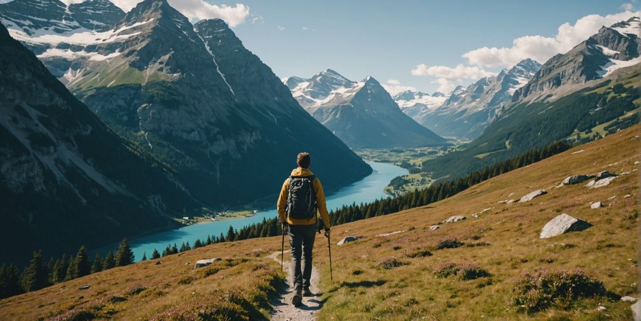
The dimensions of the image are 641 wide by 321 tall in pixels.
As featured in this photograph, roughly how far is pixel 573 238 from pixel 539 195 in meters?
27.0

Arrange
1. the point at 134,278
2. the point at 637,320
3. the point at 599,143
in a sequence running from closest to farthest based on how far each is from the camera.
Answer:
the point at 637,320
the point at 134,278
the point at 599,143

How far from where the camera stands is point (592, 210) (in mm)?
23281

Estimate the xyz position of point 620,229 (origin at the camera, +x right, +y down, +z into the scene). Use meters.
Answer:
(16.38, 3.78, 17.75)

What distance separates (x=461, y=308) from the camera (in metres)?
11.4

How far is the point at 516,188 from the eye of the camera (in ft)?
213

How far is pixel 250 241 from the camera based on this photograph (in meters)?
77.3

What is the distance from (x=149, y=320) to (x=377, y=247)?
23.2 metres

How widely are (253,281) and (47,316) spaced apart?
13.8 m

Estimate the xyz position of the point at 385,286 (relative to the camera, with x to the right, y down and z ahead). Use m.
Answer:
(3.05, 5.88, 15.14)

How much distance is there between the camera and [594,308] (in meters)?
9.29

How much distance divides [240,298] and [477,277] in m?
10.5

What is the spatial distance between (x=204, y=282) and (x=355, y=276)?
9.86m

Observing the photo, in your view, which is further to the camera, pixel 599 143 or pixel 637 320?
pixel 599 143

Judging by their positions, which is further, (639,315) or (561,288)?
(561,288)

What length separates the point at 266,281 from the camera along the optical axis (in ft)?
55.7

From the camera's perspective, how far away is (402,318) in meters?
11.0

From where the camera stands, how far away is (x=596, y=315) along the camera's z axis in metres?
8.89

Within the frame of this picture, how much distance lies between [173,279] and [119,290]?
9340 mm

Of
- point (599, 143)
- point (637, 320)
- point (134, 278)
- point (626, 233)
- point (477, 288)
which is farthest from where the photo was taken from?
point (599, 143)

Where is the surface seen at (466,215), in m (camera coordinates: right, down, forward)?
(19.71, 7.47, 43.78)

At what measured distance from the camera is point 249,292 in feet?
47.6
